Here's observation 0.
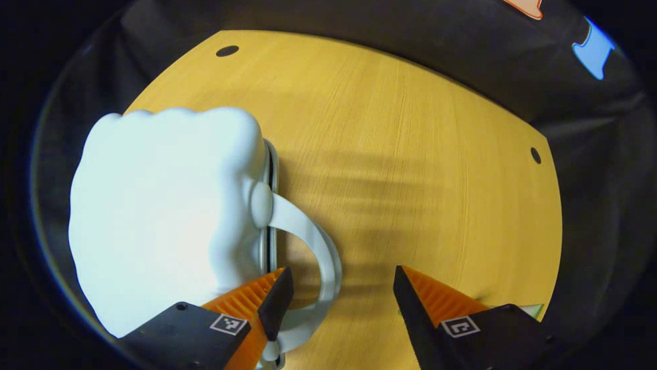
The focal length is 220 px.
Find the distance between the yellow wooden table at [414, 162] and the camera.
11.5 in

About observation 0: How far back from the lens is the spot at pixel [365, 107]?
12.5 in

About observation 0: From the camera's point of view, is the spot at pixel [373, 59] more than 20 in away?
no

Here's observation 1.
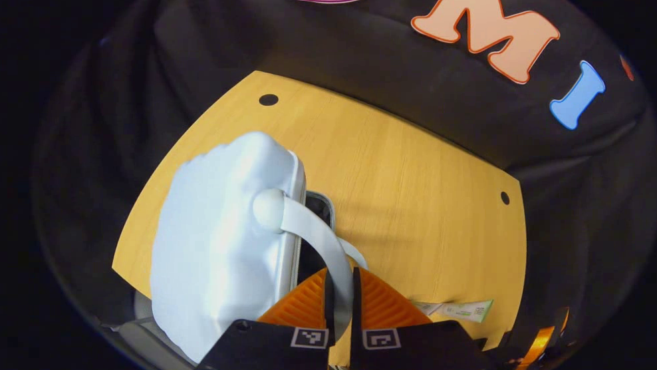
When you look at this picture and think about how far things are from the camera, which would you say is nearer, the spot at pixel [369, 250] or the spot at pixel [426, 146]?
the spot at pixel [369, 250]

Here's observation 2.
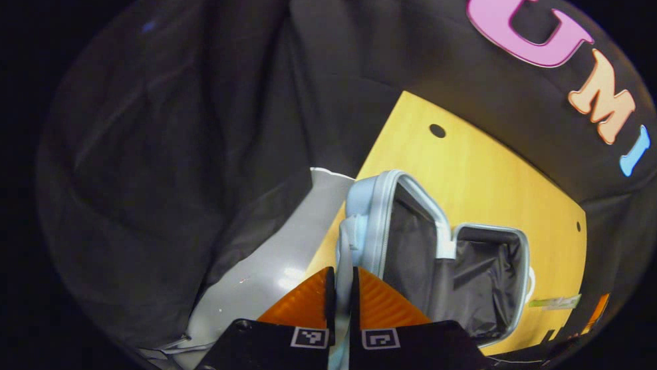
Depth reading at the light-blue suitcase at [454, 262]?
11.1 in

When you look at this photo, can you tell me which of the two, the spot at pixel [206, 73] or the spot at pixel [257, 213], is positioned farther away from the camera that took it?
the spot at pixel [257, 213]

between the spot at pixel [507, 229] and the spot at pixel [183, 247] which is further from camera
the spot at pixel [183, 247]

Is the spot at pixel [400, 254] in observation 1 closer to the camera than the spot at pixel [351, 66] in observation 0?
no

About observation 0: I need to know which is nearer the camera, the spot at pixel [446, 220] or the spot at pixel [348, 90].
the spot at pixel [446, 220]

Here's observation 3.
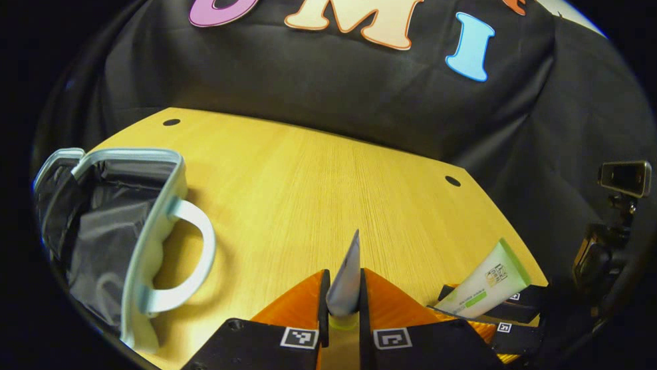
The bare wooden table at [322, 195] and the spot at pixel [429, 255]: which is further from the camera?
the bare wooden table at [322, 195]

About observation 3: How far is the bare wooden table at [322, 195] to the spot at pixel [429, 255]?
8.3 in

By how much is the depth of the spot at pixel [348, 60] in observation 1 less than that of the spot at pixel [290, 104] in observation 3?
3.8 in

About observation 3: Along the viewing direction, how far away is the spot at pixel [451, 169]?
24.8 in

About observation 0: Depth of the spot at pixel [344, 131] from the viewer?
11.7 in

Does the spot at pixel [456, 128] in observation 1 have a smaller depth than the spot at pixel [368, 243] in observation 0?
no

